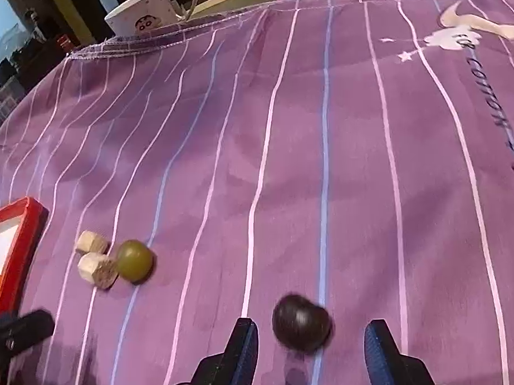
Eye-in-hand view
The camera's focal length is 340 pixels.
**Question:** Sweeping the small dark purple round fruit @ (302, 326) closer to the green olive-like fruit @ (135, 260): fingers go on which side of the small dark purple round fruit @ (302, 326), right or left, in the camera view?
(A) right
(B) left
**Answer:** (A)

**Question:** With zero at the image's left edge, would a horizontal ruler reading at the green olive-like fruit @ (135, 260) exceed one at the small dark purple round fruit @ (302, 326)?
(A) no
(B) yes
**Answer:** (A)

